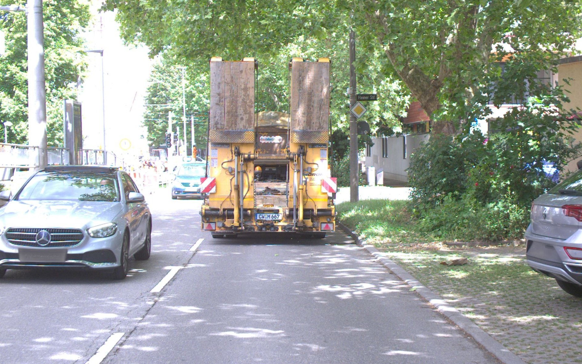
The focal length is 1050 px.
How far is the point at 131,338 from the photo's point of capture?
946cm

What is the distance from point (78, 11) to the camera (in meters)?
78.2

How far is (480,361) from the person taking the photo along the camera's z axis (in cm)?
853

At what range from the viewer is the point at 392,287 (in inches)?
530

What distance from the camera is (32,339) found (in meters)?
9.41

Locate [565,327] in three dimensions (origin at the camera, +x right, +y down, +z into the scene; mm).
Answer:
(2575, 1361, 9868)

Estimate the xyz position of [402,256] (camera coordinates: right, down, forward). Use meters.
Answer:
(1.89, 1.25, 17.69)

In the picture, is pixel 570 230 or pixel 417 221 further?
pixel 417 221

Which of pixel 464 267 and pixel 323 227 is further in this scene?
pixel 323 227

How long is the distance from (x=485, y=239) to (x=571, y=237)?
8449 millimetres

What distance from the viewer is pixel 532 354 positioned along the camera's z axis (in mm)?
8676

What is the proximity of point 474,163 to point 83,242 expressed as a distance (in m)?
11.5

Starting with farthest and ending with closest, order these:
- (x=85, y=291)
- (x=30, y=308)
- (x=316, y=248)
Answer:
(x=316, y=248) > (x=85, y=291) > (x=30, y=308)

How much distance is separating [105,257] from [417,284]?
13.4 ft

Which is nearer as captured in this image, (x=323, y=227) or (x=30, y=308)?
(x=30, y=308)

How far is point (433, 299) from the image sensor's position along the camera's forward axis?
1216cm

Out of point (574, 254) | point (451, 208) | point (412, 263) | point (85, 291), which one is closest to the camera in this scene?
point (574, 254)

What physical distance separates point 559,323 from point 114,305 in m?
4.79

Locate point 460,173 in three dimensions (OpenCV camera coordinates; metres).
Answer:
(3.61, -0.18, 22.39)

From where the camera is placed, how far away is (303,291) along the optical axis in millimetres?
13086

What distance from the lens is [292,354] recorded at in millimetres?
8876

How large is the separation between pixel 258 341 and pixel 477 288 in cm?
446

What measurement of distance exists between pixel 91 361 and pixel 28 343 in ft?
3.13
